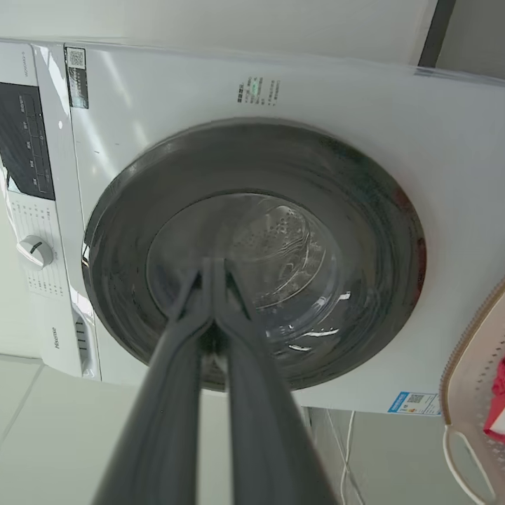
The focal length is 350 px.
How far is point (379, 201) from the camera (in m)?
0.415
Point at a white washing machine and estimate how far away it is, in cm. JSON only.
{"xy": [381, 181], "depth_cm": 40.0}
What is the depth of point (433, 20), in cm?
84.1
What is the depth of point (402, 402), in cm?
68.1
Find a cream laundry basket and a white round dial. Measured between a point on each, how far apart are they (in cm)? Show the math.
Cream laundry basket: pixel (489, 339), depth ≈ 49.2 cm
White round dial: pixel (34, 250), depth ≈ 53.5 cm
Gap across the image ≈ 68.9 cm
Depth gap = 53.5 − 49.2 = 4.3 cm
Distance = √(gap across the image² + depth gap²) = √(68.9² + 4.3²) = 69.0 cm
